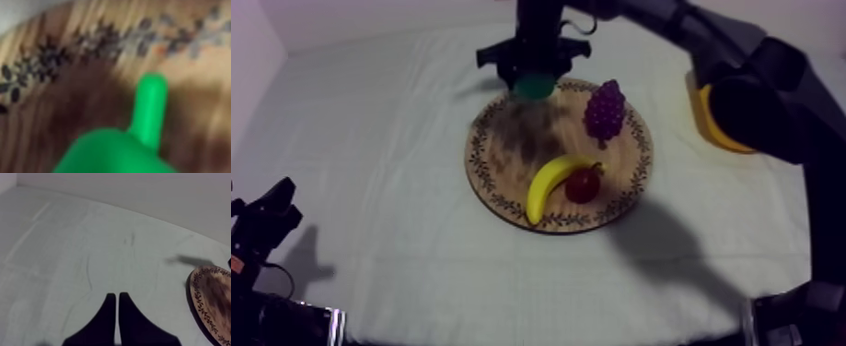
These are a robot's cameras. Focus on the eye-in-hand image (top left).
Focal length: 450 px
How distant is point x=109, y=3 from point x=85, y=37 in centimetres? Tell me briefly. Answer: Somewhere around 1.9 centimeters.
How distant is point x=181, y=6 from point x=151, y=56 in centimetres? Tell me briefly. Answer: Somewhere around 2.8 centimeters.
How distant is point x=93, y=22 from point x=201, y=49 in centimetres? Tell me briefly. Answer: Somewhere around 5.2 centimeters.
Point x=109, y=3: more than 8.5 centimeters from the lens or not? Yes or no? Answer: Yes.
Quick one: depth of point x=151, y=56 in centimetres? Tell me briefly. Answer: Close to 21.1 centimeters.
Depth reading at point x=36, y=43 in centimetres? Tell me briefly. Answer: Roughly 21.1 centimeters.
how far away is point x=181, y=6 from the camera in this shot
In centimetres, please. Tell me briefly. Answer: Roughly 20.7 centimeters.
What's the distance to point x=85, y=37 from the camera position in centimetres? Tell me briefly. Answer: Estimated at 21.0 centimeters.
